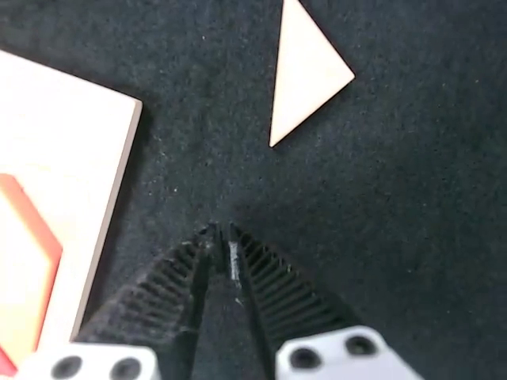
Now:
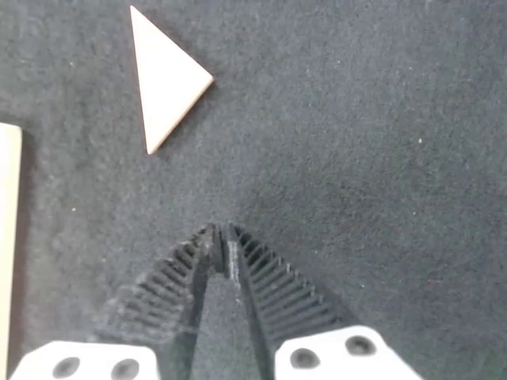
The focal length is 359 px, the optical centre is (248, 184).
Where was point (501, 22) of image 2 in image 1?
out of view
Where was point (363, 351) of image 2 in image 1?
on the gripper
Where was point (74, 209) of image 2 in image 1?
[176, 190]
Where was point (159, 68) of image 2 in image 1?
[301, 59]
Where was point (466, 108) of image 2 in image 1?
out of view
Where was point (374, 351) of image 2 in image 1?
on the gripper
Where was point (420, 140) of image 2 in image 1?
out of view
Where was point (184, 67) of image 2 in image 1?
[327, 62]
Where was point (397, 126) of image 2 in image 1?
out of view
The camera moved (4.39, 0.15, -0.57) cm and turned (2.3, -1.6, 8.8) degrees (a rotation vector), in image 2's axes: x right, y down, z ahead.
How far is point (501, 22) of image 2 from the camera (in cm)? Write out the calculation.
In image 1: out of view, so can't triangulate
Depth by eye ≈ 12.9 cm
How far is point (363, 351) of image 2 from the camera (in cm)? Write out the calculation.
In image 1: it moves with the camera, so can't triangulate
Depth by eye ≈ 7.8 cm
